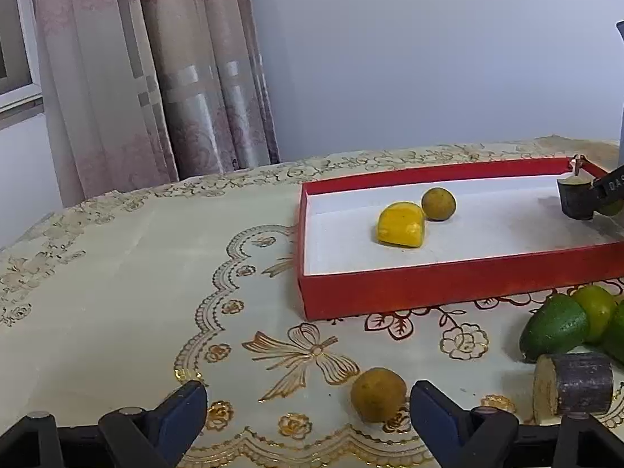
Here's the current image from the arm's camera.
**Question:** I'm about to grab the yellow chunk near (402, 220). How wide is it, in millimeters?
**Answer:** 38 mm

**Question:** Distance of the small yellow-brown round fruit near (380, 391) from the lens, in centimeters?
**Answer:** 19.5 cm

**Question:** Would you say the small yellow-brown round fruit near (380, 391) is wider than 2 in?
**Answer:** nope

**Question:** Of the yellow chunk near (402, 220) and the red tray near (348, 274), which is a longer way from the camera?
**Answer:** the yellow chunk

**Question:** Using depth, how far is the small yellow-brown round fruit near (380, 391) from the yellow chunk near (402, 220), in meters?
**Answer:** 0.177 m

